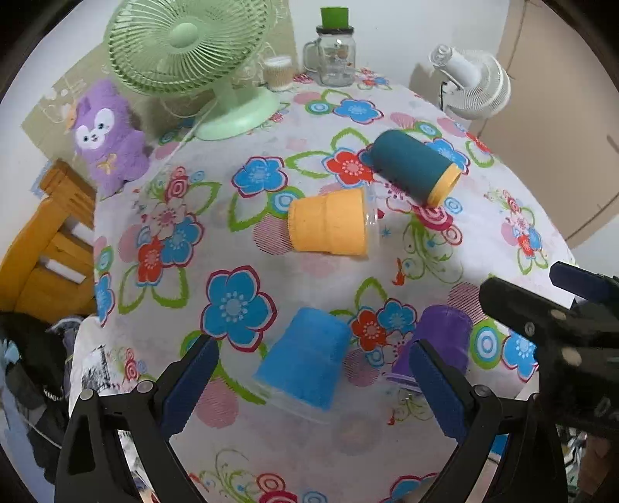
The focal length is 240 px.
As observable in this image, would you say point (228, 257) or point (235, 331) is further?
point (228, 257)

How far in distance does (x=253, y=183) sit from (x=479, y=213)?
314mm

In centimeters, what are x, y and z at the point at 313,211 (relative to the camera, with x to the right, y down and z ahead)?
(0.2, -5.2, 20.8)

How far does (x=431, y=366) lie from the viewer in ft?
0.28

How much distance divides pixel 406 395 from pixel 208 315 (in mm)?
222

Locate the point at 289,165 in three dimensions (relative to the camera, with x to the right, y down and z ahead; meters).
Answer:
(-0.030, -0.143, 0.305)

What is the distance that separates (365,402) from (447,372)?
148 millimetres

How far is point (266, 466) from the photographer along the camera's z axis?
178 mm

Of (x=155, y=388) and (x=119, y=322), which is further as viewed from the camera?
(x=119, y=322)

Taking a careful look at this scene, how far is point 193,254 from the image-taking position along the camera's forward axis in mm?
268

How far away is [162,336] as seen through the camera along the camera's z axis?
9.20 inches

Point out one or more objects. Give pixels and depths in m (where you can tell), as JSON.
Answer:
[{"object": "wooden chair", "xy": [47, 240]}, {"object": "green desk fan", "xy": [194, 58]}, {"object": "blue cup", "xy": [306, 366], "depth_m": 0.159}, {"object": "purple plush toy", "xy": [108, 136]}, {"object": "orange cup", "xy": [329, 226], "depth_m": 0.203}, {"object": "green lid", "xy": [334, 17]}]

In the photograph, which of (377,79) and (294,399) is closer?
(294,399)

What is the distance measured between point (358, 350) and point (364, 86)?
505 millimetres

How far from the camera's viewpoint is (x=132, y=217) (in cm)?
30.4

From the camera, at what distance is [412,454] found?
17.1 centimetres

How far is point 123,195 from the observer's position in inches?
12.91

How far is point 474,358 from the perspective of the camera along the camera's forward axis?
0.20 metres
